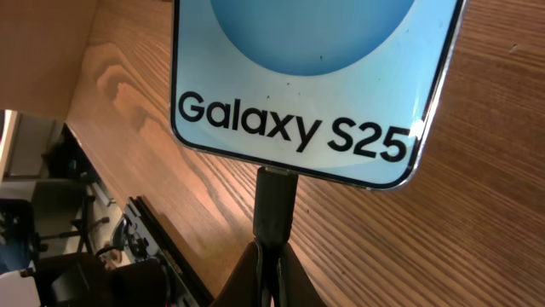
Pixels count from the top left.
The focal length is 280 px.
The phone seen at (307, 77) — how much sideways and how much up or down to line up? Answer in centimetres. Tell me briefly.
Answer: The offset is 1.0 cm to the right and 6.0 cm up.
